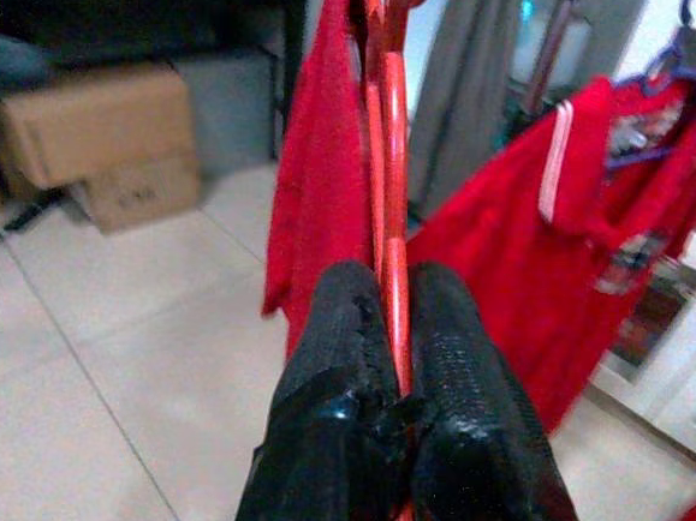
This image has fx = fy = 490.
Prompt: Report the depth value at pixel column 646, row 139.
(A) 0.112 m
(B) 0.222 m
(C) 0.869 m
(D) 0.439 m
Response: (D) 0.439 m

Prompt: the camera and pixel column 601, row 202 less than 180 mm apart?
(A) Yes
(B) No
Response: (B) No

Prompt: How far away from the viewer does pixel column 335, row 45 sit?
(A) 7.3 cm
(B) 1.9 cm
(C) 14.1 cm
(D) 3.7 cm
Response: (C) 14.1 cm

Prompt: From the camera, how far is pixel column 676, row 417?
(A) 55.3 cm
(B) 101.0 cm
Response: (B) 101.0 cm

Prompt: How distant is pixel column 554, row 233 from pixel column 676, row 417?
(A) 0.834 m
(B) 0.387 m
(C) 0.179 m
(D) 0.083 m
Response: (A) 0.834 m

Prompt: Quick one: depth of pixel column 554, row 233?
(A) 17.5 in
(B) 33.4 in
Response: (A) 17.5 in

